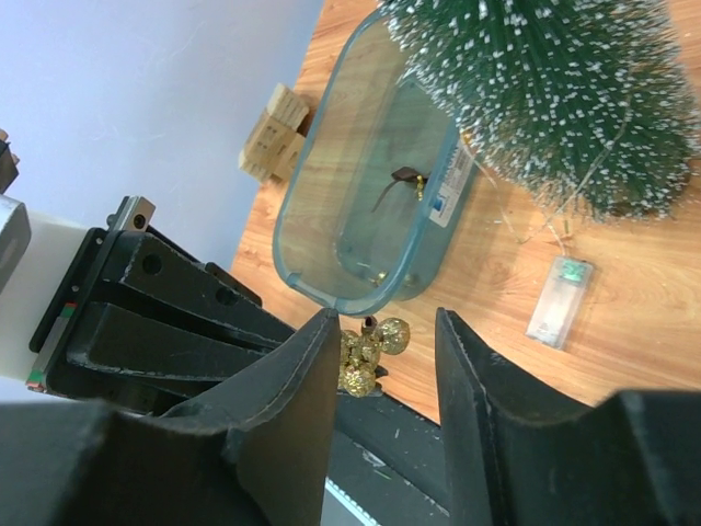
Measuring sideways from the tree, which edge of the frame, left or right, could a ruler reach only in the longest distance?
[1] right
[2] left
[2] left
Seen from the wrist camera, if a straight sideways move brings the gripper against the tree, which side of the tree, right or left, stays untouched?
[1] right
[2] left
[1] right
